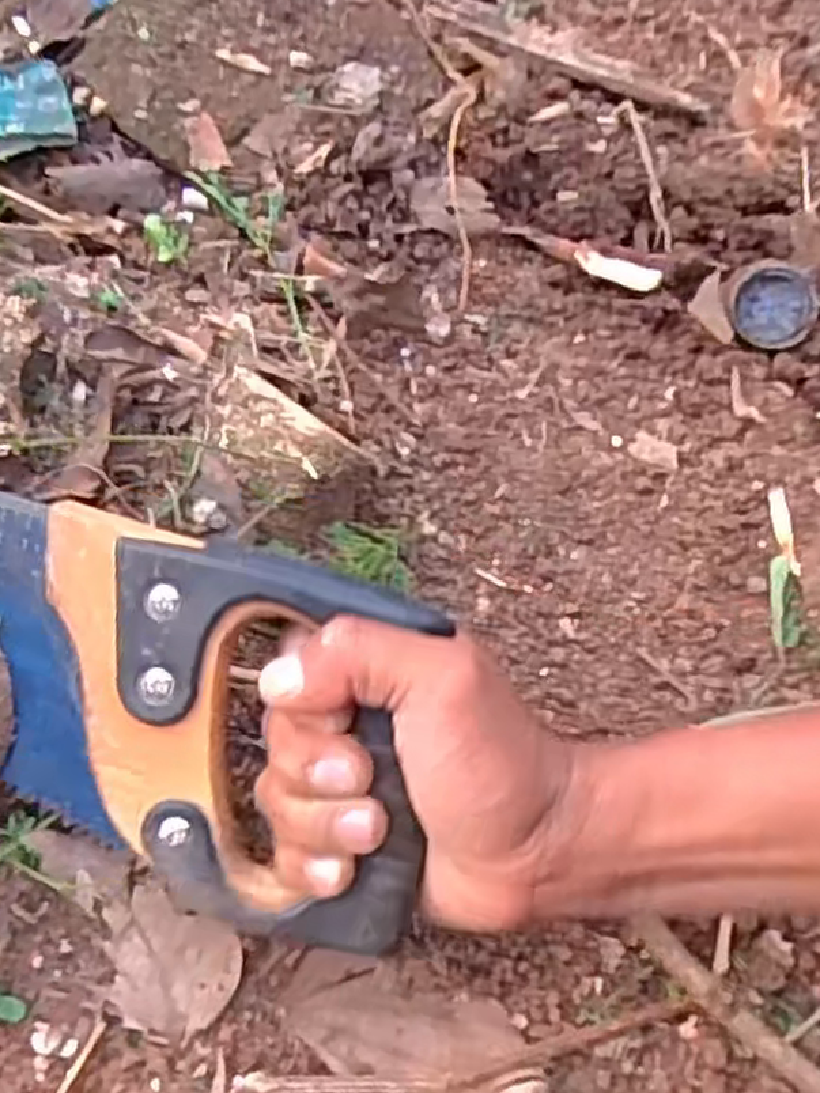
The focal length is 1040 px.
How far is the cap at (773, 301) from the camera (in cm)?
48.6
